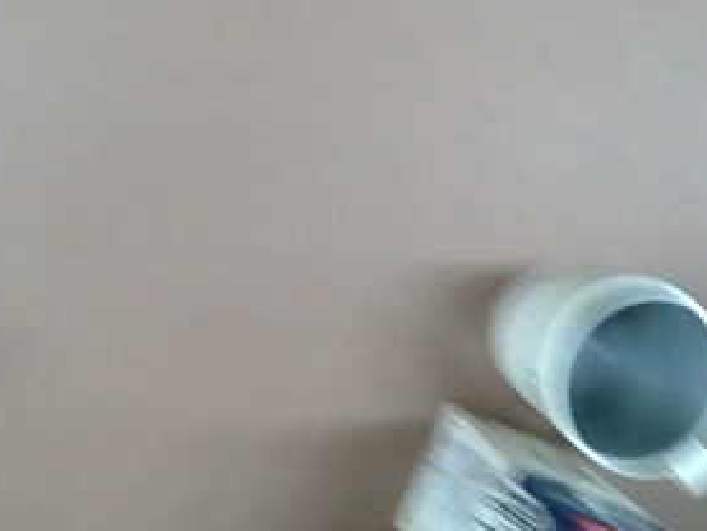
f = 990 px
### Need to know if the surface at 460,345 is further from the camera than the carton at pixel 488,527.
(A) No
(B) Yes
B

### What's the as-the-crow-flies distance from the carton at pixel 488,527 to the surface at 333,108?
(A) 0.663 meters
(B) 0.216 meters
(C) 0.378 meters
B

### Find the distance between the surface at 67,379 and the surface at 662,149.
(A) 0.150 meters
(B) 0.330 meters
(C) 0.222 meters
B

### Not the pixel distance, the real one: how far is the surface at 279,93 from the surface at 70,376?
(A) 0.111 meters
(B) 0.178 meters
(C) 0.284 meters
B

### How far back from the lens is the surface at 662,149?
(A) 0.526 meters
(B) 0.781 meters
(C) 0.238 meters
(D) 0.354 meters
A

